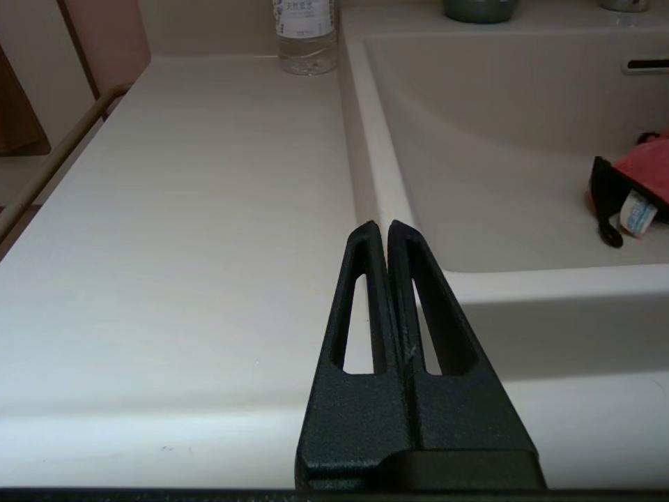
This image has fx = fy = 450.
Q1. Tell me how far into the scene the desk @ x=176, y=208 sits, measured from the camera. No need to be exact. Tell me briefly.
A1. Maybe 323 millimetres.

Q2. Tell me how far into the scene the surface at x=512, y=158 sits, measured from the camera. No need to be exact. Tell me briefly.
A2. Maybe 463 millimetres.

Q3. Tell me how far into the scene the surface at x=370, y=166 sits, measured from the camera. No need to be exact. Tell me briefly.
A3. Maybe 222 millimetres.

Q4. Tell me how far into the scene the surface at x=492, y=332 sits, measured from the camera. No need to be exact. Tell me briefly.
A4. Maybe 175 millimetres.

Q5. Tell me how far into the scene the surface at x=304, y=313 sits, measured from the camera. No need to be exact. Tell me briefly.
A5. Maybe 251 millimetres.

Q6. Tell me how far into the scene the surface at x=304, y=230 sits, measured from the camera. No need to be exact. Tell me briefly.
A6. Maybe 305 millimetres.

